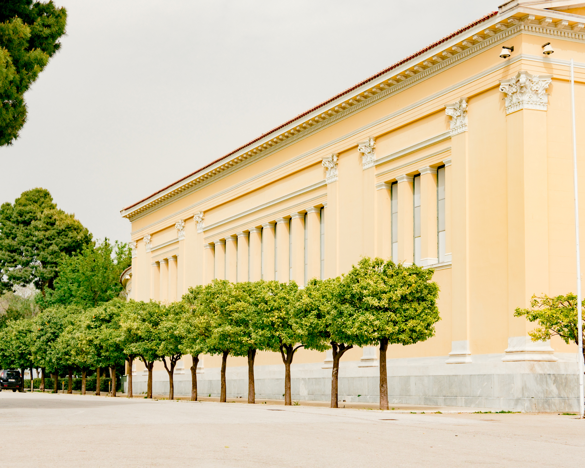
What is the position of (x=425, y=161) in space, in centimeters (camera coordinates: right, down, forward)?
(597, -326, 3572)

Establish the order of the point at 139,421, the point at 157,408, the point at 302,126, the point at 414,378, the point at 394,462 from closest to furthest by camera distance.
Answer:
the point at 394,462 → the point at 139,421 → the point at 157,408 → the point at 414,378 → the point at 302,126

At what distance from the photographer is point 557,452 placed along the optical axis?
1267 centimetres

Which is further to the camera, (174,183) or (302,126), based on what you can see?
(174,183)

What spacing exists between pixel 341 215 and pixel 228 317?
820 cm

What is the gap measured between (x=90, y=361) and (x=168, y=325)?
45.9ft

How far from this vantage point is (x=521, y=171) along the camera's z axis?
30.1 metres

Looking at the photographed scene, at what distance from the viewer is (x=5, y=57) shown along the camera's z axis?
24.6 metres

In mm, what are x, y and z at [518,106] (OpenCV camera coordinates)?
(8636, -4862, 30406)

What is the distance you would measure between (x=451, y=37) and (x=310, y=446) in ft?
78.6

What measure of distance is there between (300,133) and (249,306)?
12.6 meters

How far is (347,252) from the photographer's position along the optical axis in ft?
134

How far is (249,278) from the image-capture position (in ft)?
171

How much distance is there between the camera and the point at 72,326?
62656 millimetres

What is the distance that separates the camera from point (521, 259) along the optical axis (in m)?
29.7

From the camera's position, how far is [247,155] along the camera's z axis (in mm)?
50875

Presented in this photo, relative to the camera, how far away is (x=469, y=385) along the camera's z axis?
30.7 meters

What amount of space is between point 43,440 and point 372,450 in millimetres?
5841

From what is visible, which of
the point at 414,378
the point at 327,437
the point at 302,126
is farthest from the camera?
the point at 302,126

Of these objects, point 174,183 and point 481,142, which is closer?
point 481,142

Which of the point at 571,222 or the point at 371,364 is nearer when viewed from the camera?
the point at 571,222

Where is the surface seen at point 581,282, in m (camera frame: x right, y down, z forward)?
(10.68, 1.80, 29.39)

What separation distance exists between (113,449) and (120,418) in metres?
8.68
